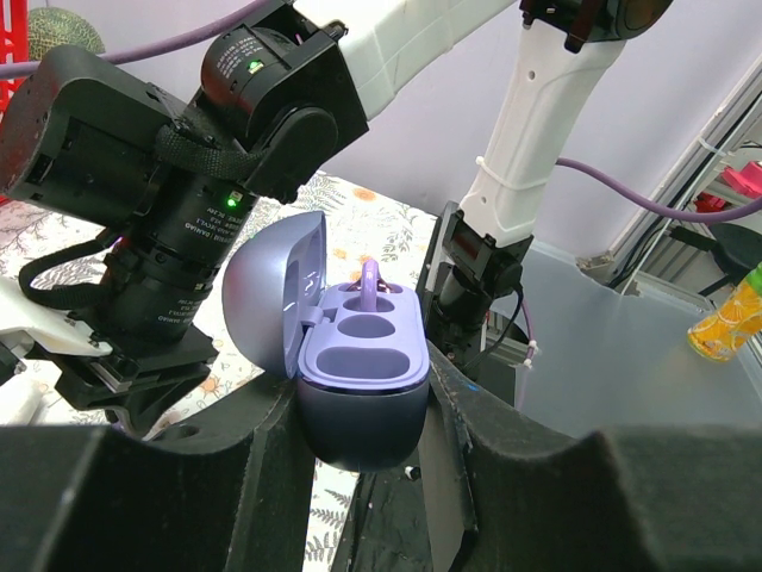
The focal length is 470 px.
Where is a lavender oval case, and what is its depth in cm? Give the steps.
Location: (350, 340)
Opposite edges: (261, 232), (416, 445)
Size in pixels = √((416 − 261)² + (445 − 232)²) = 263 px
Physical size ≈ 5.3 cm
Distance from the camera = focal length × physical size ÷ size in pixels = 470 × 5.3 ÷ 263 = 9.5 cm
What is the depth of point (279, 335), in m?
0.084
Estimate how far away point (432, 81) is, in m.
0.695
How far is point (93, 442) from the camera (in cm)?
3.4
